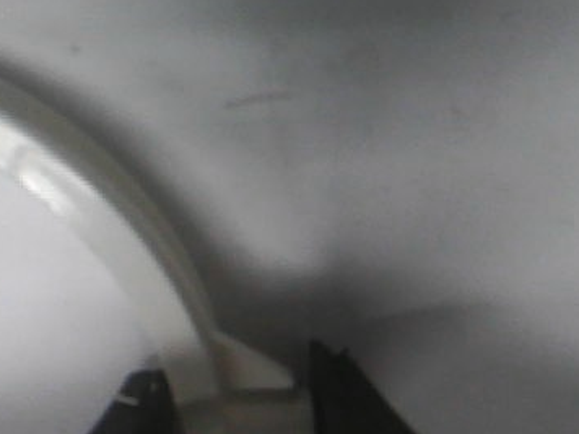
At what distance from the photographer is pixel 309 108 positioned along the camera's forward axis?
0.384 feet

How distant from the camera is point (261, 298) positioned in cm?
12.3

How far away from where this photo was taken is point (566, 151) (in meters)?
0.12

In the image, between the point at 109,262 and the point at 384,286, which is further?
the point at 384,286

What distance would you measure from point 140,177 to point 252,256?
2.1 cm

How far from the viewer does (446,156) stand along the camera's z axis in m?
0.12

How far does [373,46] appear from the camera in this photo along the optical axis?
0.381 ft

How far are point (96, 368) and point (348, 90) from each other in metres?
0.06

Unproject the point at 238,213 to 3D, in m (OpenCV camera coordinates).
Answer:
(-0.008, 0.000, 0.120)

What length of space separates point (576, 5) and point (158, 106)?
0.06m

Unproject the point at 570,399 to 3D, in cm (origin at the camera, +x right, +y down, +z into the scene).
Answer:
(4.4, 2.8, 13.0)

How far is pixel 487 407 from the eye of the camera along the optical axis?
0.424 feet

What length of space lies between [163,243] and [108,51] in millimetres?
29

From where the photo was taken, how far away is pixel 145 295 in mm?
104

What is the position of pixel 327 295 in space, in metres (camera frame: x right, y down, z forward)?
(0.006, 0.012, 0.123)

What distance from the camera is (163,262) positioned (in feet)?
0.35

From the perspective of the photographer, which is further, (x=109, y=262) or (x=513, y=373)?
(x=513, y=373)

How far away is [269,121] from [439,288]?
0.04 meters

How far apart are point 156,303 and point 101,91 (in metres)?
0.03

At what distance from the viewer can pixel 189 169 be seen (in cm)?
11.8

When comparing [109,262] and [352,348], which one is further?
[352,348]
